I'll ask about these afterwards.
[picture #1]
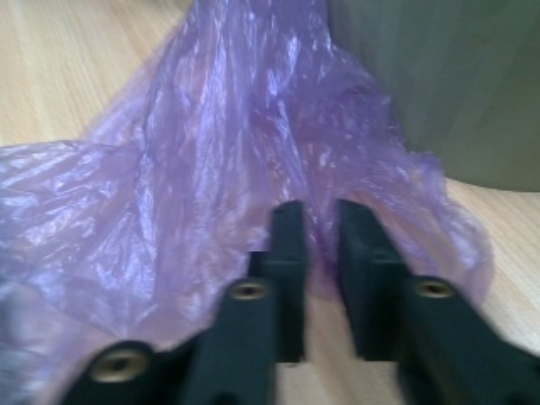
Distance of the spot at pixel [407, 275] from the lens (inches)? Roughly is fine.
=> Roughly 3 inches.
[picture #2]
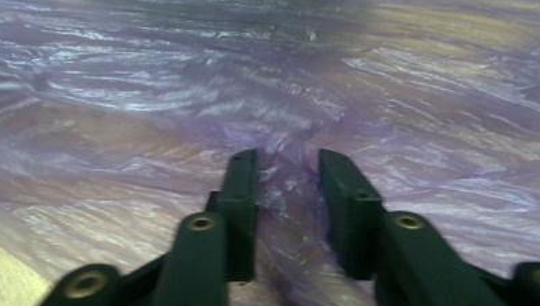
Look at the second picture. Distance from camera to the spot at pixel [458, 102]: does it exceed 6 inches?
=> No.
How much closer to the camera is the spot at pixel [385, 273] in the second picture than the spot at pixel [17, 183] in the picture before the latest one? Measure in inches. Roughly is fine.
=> 3 inches.
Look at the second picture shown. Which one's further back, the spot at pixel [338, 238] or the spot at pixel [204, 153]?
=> The spot at pixel [204, 153].
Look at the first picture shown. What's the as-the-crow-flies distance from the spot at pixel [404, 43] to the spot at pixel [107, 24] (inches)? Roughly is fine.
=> Roughly 8 inches.
